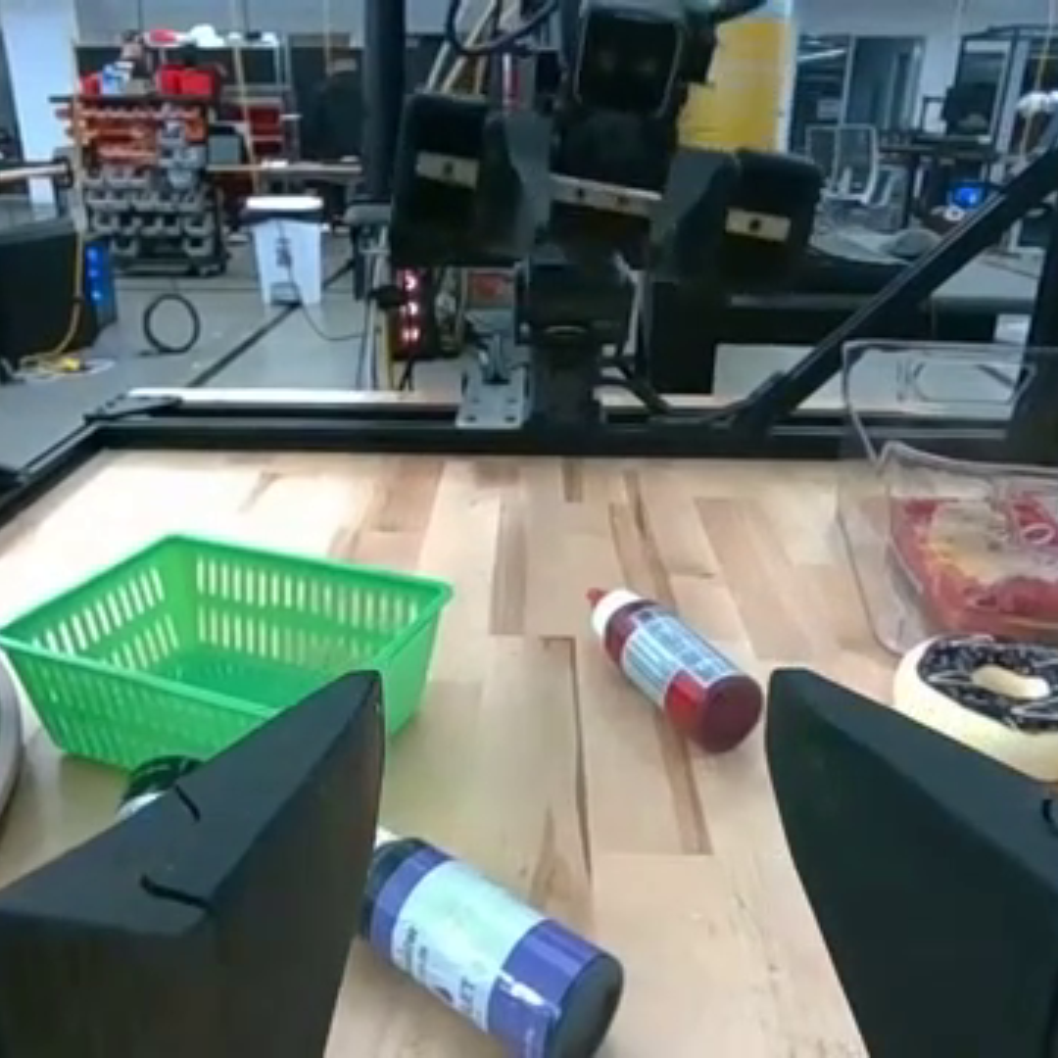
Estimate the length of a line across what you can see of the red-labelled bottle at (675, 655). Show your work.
Physical size: about 3.4 cm
Opposite edges: (644, 692), (696, 632)
Apparent size = sqrt((696 - 644)^2 + (692 - 632)^2) = 79 px
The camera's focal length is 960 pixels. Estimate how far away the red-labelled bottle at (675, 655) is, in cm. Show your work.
Depth = focal length * physical size / apparent size = 960 * 3.4 / 79 = 41.3 cm
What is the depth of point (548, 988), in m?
0.24
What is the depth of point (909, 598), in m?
0.46
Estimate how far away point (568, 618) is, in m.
0.49
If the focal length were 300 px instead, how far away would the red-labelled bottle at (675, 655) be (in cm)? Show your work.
Depth = focal length * physical size / apparent size = 300 * 3.4 / 79 = 12.9 cm
